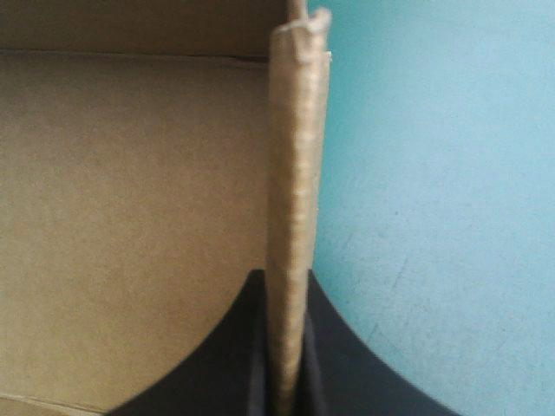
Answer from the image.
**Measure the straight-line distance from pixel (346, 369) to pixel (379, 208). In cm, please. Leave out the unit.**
29.3

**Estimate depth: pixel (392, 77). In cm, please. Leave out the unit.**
39.9

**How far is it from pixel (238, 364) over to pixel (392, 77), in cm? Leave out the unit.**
37.0

